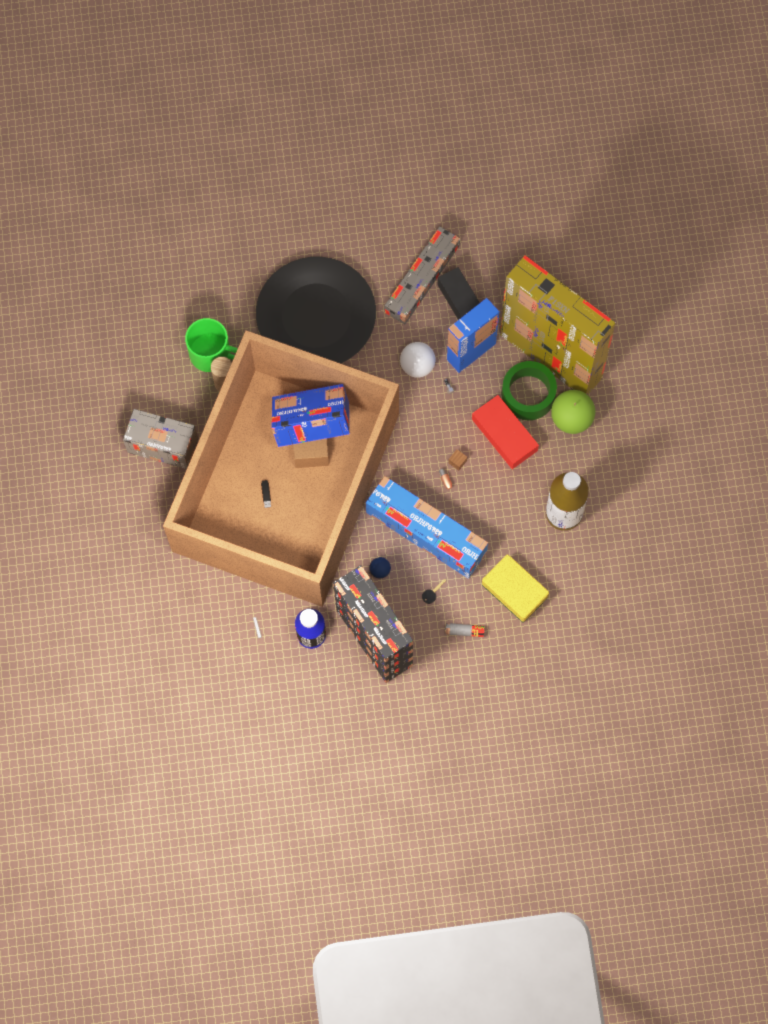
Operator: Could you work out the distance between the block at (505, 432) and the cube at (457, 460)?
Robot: 0.10 metres.
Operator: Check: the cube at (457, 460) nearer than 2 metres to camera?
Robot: Nope.
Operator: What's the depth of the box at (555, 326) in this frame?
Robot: 4.11 metres.
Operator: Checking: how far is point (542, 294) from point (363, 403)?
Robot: 0.43 metres.
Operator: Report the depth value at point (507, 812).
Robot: 4.09 metres.
